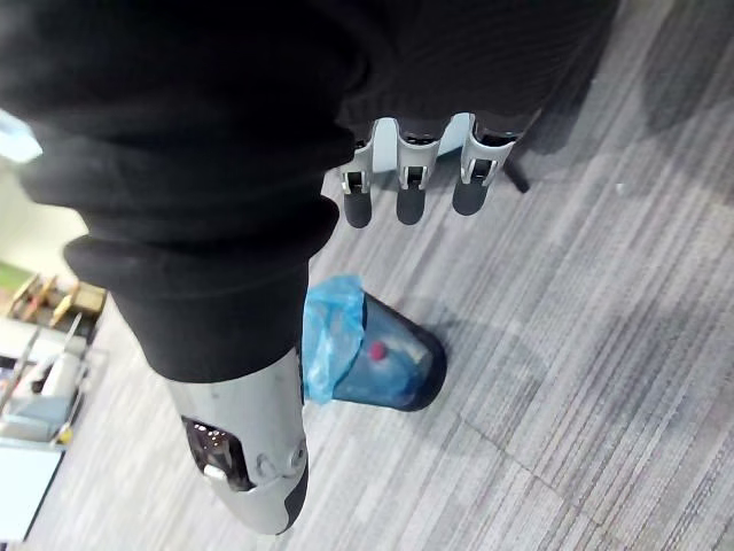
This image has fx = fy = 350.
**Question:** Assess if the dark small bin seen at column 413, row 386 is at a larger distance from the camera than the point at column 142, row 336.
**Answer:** yes

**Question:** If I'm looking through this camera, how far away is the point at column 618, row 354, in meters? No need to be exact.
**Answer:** 0.47

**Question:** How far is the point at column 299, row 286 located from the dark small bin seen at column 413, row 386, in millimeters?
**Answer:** 609

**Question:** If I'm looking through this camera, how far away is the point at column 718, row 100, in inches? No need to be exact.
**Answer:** 19

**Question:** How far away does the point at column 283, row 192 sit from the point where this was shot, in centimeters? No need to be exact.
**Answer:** 5

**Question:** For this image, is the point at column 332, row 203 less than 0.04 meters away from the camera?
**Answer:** no

